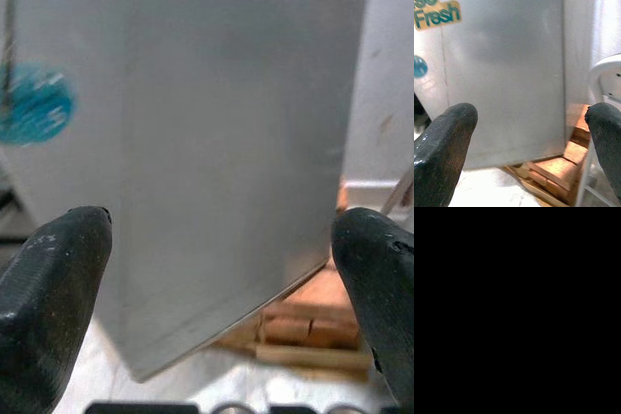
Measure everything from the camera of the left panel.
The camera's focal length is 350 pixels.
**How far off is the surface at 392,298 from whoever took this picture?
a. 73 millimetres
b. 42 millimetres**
a

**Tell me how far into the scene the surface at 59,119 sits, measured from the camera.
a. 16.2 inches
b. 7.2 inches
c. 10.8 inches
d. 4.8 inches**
c

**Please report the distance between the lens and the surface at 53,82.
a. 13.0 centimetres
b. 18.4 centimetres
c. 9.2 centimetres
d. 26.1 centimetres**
d

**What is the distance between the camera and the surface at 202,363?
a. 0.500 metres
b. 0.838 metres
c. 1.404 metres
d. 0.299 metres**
b

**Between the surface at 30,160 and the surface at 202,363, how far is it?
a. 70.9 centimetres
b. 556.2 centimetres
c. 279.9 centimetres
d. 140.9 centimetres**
a

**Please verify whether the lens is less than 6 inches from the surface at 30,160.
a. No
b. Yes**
a

